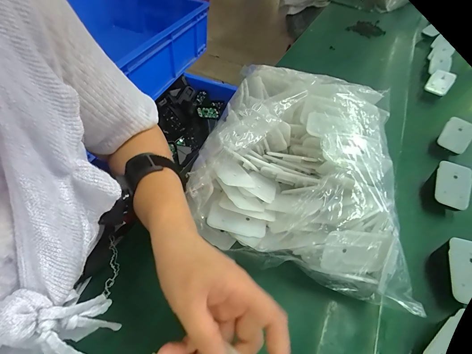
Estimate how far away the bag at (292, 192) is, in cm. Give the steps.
Edges: (250, 66), (424, 316)
True size ≈ 39.3 cm
Apparent size = sqrt((424 - 250)^2 + (316 - 66)^2) = 305 px
Focal length ≈ 250 px
Distance from the camera = focal length * true size / apparent size = 250 * 39.3 / 305 = 32.2 cm
